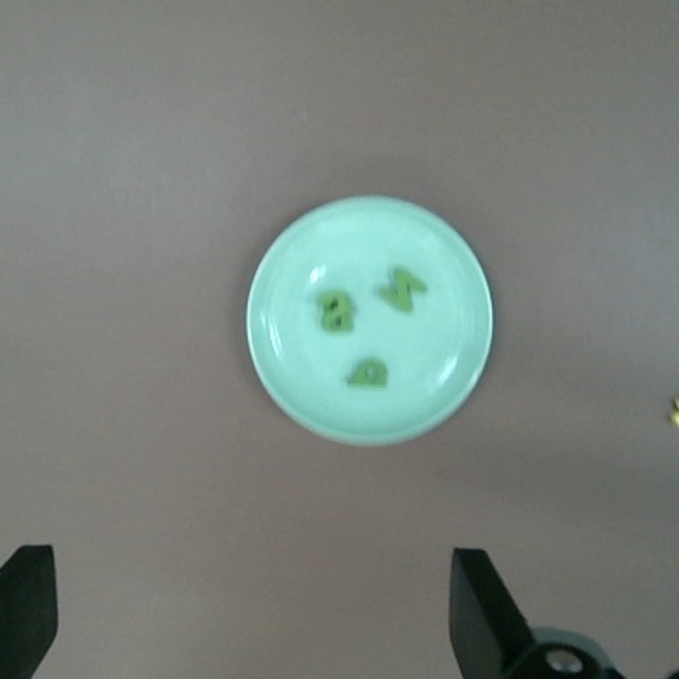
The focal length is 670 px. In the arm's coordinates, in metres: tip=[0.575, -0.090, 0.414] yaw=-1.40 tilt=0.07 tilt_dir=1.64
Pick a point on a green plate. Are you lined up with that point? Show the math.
Green plate: pixel (284, 369)
Spot straight below the gripper: (316, 366)
Offset right in the image ≈ -0.027 m
Offset up in the image ≈ -0.001 m
Image right, in the arm's axes = (cos(yaw), sin(yaw)) = (cos(-1.40), sin(-1.40)) = (0.170, -0.985)
Image up, in the arm's axes = (-sin(yaw), cos(yaw)) = (0.985, 0.170)
Move = offset right · image right + offset up · image up = -0.027 · (0.170, -0.985) + (-0.001) · (0.985, 0.170) = (-0.006, 0.026) m
Goal = tip + move = (0.575, -0.090) + (-0.006, 0.026) = (0.569, -0.064) m
Distance to move = √((-0.006)² + 0.026²) = 0.027 m
Lined up (within 0.02 m)? 0.027 ≥ 0.02, so no
